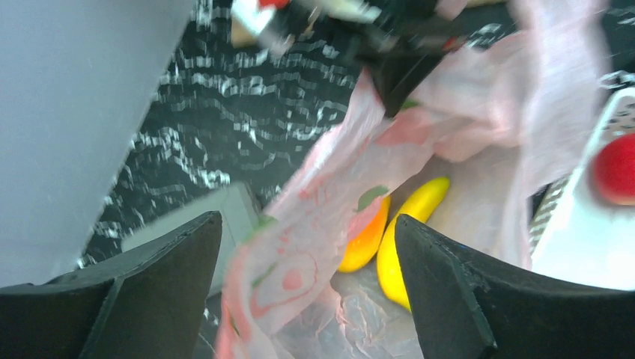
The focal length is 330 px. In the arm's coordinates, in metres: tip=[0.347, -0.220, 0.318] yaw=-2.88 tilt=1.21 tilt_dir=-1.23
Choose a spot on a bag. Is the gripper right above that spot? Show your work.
Bag: at (501, 121)
Going straight down, the gripper lands at: (354, 265)
Error right in the image ≈ 0.127 m
Error up in the image ≈ 0.089 m
Image right, in the arm's axes = (cos(yaw), sin(yaw)) = (cos(-2.88), sin(-2.88)) = (-0.966, -0.259)
Image up, in the arm's axes = (-sin(yaw), cos(yaw)) = (0.259, -0.966)
Move = error right × image right + error up × image up = 0.127 × (-0.966, -0.259) + 0.089 × (0.259, -0.966) = (-0.100, -0.119) m
Goal = tip + move = (0.347, -0.220) + (-0.100, -0.119) = (0.247, -0.339) m
Length of the move = √((-0.100)² + (-0.119)²) = 0.155 m
Lined up (within 0.02 m)? 0.155 ≥ 0.02, so no
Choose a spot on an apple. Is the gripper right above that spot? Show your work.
Apple: at (614, 164)
Going straight down, the gripper lands at: (354, 265)
Error right in the image ≈ 0.277 m
Error up in the image ≈ 0.094 m
Image right, in the arm's axes = (cos(yaw), sin(yaw)) = (cos(-2.88), sin(-2.88)) = (-0.966, -0.259)
Image up, in the arm's axes = (-sin(yaw), cos(yaw)) = (0.259, -0.966)
Move = error right × image right + error up × image up = 0.277 × (-0.966, -0.259) + 0.094 × (0.259, -0.966) = (-0.243, -0.163) m
Goal = tip + move = (0.347, -0.220) + (-0.243, -0.163) = (0.104, -0.383) m
Length of the move = √((-0.243)² + (-0.163)²) = 0.293 m
Lined up (within 0.02 m)? 0.293 ≥ 0.02, so no
